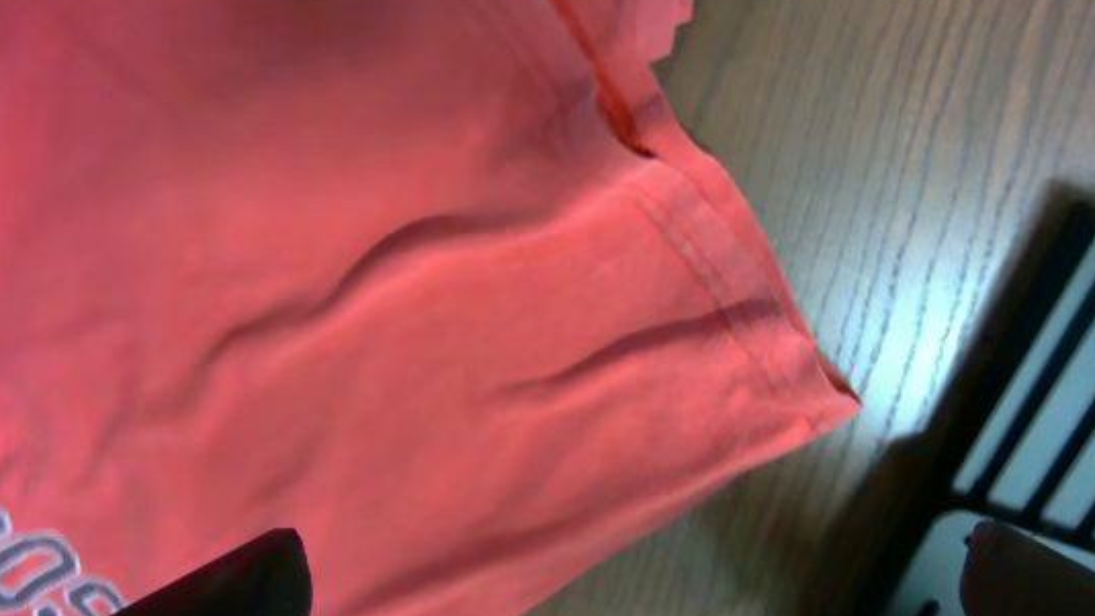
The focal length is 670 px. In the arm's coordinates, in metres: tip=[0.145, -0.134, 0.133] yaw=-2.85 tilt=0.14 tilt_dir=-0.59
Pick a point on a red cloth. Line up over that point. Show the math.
Red cloth: at (393, 318)
Where the gripper would land: (670, 305)
Gap right in the picture ≈ -0.102 m
Gap up in the picture ≈ -0.008 m
Picture right, in the arm's axes = (cos(yaw), sin(yaw)) = (cos(-2.85), sin(-2.85)) = (-0.958, -0.287)
Picture up, in the arm's axes = (-sin(yaw), cos(yaw)) = (0.287, -0.958)
Move = gap right · picture right + gap up · picture up = -0.102 · (-0.958, -0.287) + (-0.008) · (0.287, -0.958) = (0.095, 0.037) m
Target = tip + move = (0.145, -0.134) + (0.095, 0.037) = (0.240, -0.097) m
Length of the move = √(0.095² + 0.037²) = 0.102 m
Lined up before moving (within 0.02 m)? 0.102 ≥ 0.02, so no
